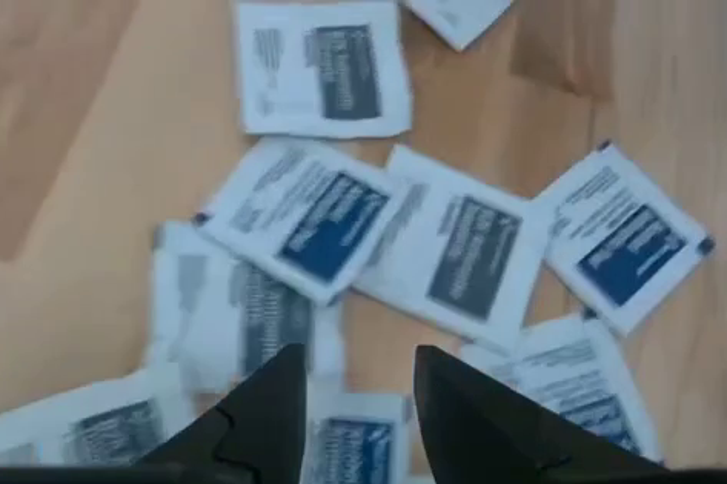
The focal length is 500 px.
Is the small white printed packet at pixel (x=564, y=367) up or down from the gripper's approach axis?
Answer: Move the gripper down.
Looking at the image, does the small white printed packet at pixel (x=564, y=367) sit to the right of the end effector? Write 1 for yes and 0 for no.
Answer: 1
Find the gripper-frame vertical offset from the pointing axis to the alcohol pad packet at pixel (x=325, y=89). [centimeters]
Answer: Move the gripper 5.6 cm up.
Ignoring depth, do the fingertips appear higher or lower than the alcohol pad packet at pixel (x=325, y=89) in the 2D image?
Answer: The fingertips are lower in the 2D image.
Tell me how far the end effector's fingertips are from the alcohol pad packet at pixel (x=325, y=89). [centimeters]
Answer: Distance is 10.0 cm.
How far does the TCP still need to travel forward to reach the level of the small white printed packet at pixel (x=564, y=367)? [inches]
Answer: Close to 1.4 in.
